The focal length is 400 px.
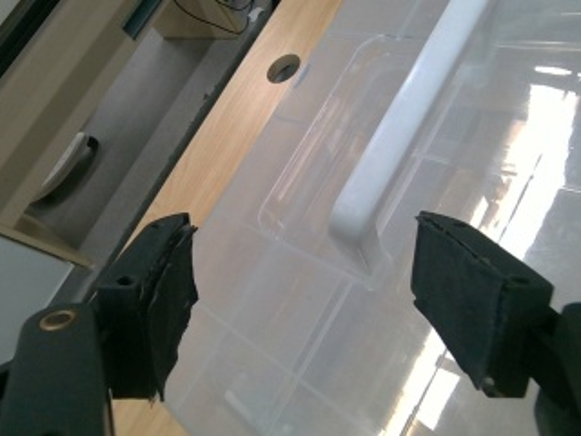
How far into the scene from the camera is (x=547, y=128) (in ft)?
0.933

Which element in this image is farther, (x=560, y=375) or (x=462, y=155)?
(x=462, y=155)

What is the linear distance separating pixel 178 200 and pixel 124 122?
5.007ft

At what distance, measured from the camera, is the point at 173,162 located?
1526mm

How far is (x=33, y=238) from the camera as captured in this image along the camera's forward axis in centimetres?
127.9

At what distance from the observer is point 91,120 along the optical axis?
1.961 m

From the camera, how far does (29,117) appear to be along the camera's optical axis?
1.191 m

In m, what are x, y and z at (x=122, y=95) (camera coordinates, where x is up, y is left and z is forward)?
(0.618, 0.848, 1.927)

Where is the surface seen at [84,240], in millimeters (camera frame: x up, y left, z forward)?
(-94, 848, 1563)

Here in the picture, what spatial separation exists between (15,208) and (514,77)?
1.408m

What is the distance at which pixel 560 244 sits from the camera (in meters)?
0.253

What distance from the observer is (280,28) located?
0.567 metres

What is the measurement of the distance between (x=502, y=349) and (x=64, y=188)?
6.757 ft

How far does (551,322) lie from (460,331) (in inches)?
0.70

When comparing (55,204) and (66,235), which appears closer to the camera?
(66,235)

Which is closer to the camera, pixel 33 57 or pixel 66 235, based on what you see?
pixel 33 57

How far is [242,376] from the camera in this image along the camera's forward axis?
12.09 inches
